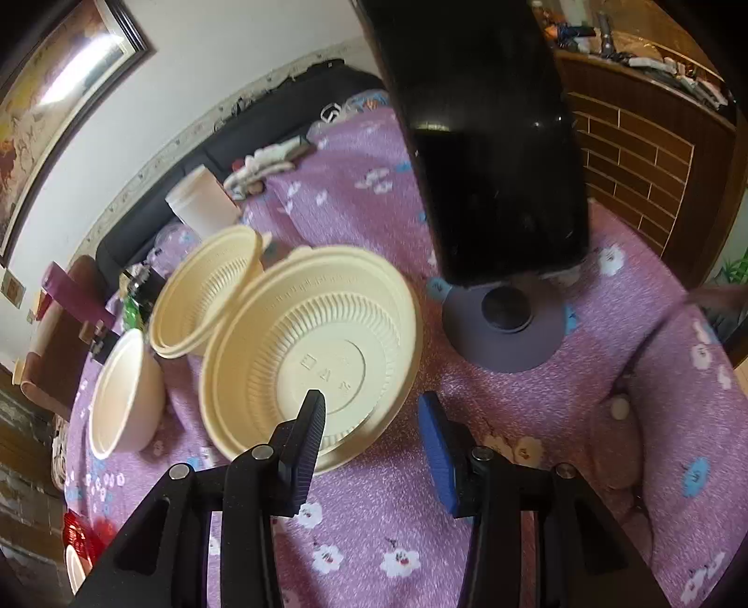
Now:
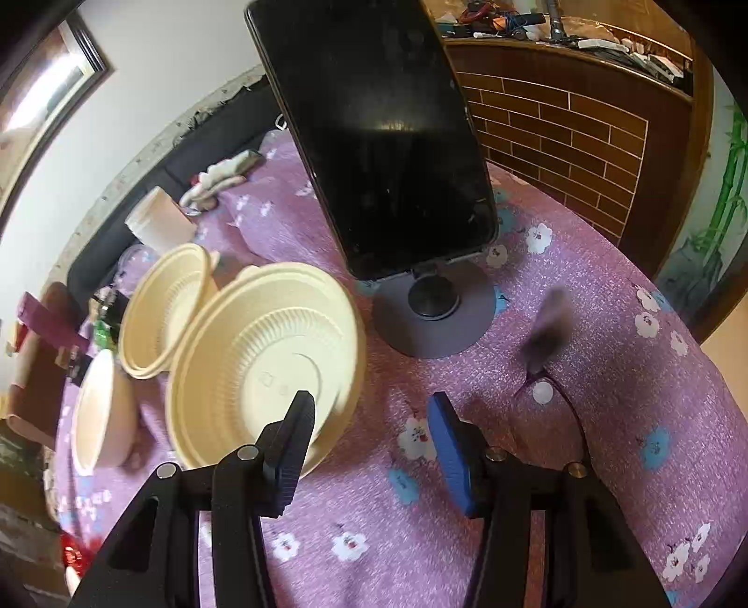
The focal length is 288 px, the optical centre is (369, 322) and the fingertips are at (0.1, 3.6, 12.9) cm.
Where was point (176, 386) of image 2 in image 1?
[210, 366]
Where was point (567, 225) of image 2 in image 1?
[633, 249]
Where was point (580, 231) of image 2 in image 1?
[644, 257]
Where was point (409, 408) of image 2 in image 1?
[486, 425]
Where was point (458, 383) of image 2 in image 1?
[530, 400]
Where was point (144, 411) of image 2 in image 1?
[173, 398]
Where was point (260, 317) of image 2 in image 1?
[307, 299]
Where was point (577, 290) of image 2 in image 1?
[645, 316]
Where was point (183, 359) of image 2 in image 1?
[219, 339]
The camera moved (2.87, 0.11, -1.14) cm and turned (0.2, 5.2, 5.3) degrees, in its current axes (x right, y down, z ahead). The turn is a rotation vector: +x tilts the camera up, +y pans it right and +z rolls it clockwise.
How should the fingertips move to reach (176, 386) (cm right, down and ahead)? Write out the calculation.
Match in image 1: (210, 366)
Lens distortion: too large to triangulate
Depth ~ 16.5 cm
Right of the camera ~ -13.6 cm
Down from the camera ~ 4.5 cm
From the fingertips = (right, down, depth) - fingertips = (-13.6, 4.5, 16.5) - (0.1, 3.6, 12.9) = (-13.7, 0.9, 3.6) cm
Would the fingertips close on that exact spot? no
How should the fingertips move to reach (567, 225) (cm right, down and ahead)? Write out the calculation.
Match in image 1: (633, 249)
Lens distortion: too large to triangulate
Depth ~ 16.0 cm
Right of the camera ~ 14.1 cm
Down from the camera ~ -6.9 cm
From the fingertips = (right, down, depth) - fingertips = (14.1, -6.9, 16.0) - (0.1, 3.6, 12.9) = (14.0, -10.5, 3.1) cm
Would the fingertips close on that exact spot? no
